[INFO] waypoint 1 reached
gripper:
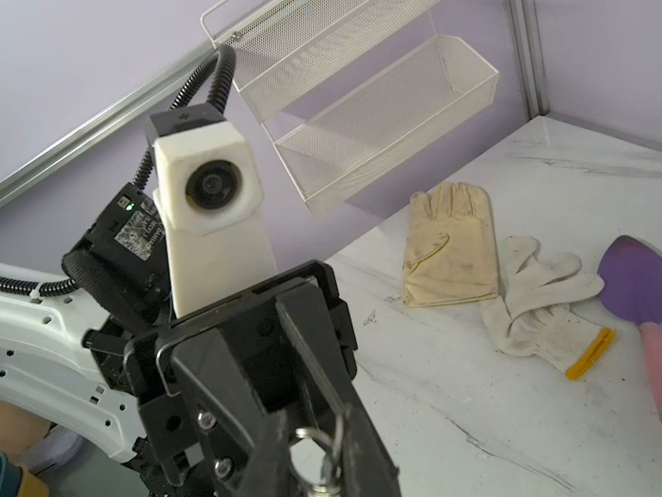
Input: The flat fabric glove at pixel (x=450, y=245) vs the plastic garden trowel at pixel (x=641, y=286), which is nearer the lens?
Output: The plastic garden trowel, it seems.
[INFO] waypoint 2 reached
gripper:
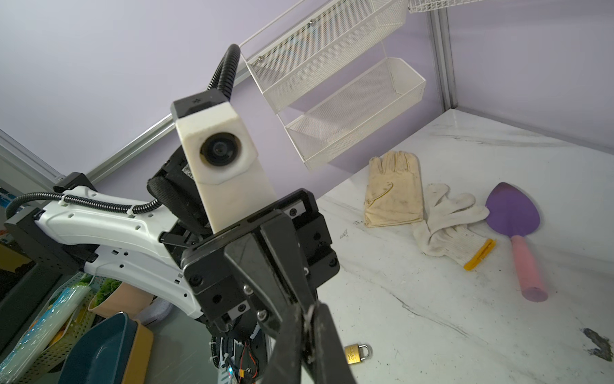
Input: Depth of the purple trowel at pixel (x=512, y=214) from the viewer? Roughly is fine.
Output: Looks like 41 centimetres.
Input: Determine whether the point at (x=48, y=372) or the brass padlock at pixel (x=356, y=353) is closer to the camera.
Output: The brass padlock at pixel (x=356, y=353), it seems.
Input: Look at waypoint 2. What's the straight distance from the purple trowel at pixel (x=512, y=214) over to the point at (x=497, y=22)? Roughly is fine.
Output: Roughly 39 centimetres in a straight line.
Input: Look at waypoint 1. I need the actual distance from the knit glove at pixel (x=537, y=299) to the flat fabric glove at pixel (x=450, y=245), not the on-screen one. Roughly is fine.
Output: I'd say 16 centimetres.
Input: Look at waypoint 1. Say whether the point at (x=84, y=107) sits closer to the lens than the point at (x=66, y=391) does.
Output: No
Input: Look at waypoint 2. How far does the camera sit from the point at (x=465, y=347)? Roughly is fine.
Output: The depth is 33 centimetres.
